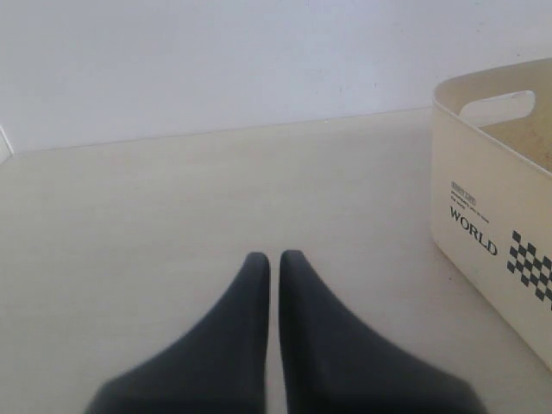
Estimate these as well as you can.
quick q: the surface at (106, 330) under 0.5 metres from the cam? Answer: Yes.
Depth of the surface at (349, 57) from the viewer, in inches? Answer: Around 25.1 inches.
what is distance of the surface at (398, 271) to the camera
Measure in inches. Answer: Around 15.2 inches.
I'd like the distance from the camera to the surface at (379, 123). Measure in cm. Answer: Around 65.4 centimetres.
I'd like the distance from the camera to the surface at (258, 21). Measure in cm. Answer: Around 60.4 centimetres.
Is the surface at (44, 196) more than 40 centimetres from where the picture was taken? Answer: Yes.
